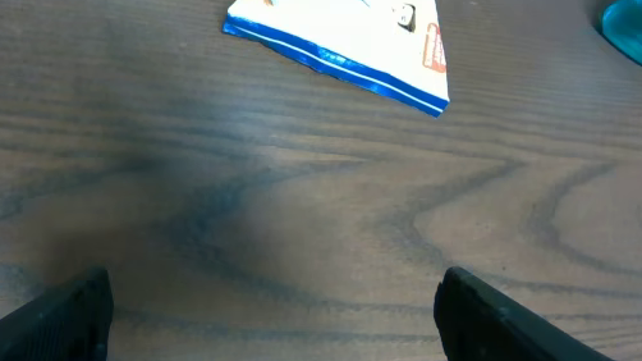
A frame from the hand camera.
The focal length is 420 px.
[INFO] lateral move to align with the mouthwash bottle located at (640, 22) (mm; count right as positive): 284
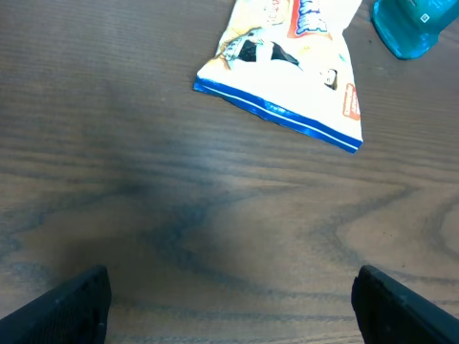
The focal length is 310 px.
[INFO] lateral move to align with the mouthwash bottle located at (409, 20) (mm; use signs: + is right): 177
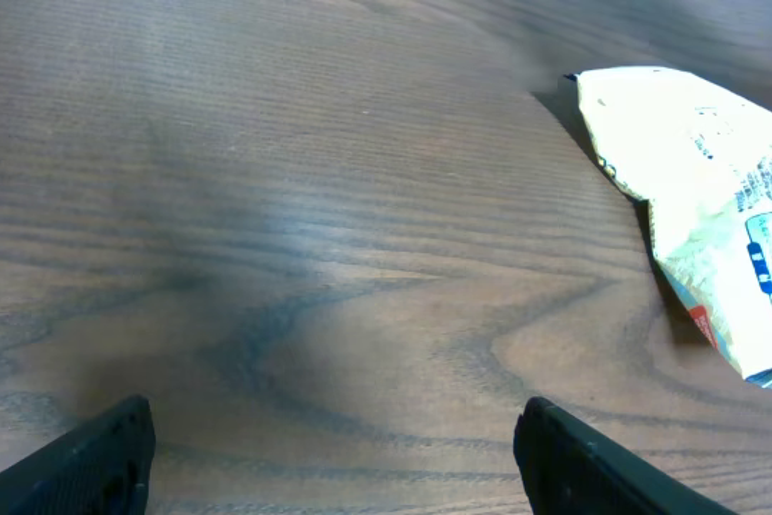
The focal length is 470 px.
[INFO] lateral move to align with the packet located at (689, 143) (mm; use signs: + is right): 221
